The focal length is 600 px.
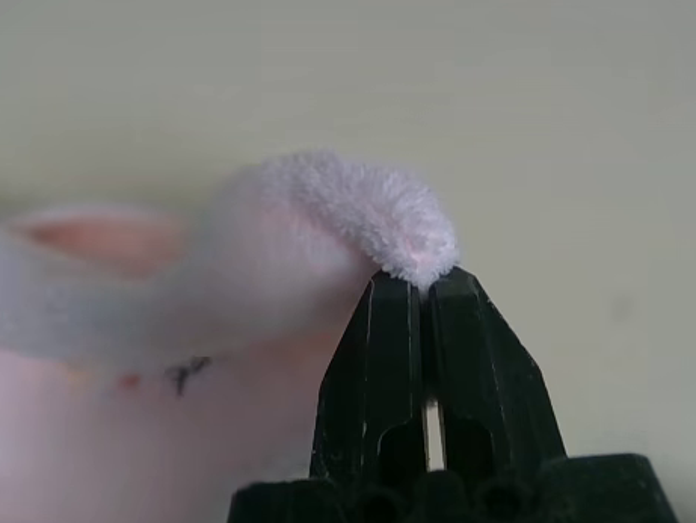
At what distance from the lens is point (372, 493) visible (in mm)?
69

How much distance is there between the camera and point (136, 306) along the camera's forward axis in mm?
183

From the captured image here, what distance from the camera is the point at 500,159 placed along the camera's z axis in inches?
11.68

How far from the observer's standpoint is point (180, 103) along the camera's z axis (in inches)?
10.76

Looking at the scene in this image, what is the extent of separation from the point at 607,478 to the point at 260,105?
0.811ft

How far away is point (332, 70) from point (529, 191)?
0.116 metres

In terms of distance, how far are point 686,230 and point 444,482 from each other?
0.935 feet

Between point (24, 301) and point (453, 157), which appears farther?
point (453, 157)

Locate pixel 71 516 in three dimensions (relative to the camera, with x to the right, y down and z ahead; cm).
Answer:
(-8.1, 7.4, 17.6)

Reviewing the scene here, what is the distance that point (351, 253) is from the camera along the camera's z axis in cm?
13.3

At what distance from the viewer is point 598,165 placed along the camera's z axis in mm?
308

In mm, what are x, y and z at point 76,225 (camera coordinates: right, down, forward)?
(-91, -12, 199)

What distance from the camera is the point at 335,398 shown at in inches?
3.57

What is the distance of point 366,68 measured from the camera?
1.000 ft

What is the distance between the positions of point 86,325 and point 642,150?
0.287m

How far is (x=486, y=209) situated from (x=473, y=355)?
0.199 meters

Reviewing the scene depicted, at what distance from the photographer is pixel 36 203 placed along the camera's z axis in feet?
0.763

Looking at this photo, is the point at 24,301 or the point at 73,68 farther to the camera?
the point at 73,68

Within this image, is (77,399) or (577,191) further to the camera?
(577,191)

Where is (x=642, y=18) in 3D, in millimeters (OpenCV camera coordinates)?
(188, -154, 368)

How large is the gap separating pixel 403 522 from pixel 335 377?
0.032 metres
